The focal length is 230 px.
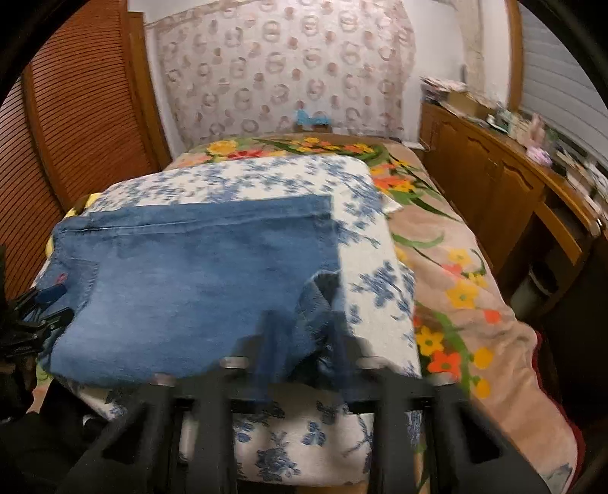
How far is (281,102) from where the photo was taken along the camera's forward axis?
5.768 ft

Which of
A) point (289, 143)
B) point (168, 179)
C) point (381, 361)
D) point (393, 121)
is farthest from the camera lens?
point (393, 121)

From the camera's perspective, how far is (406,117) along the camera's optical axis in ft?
5.628

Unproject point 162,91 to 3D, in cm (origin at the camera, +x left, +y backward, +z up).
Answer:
(131.2, -155.0, 157.5)

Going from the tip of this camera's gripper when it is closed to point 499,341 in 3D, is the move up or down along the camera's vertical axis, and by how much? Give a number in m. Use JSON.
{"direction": "down", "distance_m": 0.103}

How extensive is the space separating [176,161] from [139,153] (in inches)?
10.18

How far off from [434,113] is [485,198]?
0.896m

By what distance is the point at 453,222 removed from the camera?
62.7cm

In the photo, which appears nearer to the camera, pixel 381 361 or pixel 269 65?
pixel 381 361

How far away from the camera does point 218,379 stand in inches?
2.63

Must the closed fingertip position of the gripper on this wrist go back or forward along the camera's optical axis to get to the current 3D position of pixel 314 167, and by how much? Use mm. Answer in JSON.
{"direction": "forward", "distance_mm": 243}

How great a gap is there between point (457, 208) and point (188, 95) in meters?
2.415

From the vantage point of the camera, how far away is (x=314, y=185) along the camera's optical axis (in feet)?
1.090

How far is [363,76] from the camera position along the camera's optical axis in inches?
59.52

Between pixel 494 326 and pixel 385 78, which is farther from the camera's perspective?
pixel 385 78

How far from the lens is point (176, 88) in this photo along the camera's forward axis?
5.135 ft

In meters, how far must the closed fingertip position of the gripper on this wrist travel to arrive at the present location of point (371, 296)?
0.090

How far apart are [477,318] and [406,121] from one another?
2.038 m

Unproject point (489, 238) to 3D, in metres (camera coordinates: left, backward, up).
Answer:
(-1.040, -1.041, 0.119)

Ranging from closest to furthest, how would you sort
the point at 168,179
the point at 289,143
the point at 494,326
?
the point at 494,326 < the point at 168,179 < the point at 289,143

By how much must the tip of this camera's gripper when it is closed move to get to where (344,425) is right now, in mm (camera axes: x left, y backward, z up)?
(-28, -4, -76)

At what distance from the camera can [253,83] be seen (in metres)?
1.619

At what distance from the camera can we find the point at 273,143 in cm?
134.6

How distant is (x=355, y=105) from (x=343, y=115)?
149mm

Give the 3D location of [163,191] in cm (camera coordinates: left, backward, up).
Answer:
(25.8, -38.0, 12.6)

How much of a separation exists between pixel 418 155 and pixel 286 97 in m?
1.236
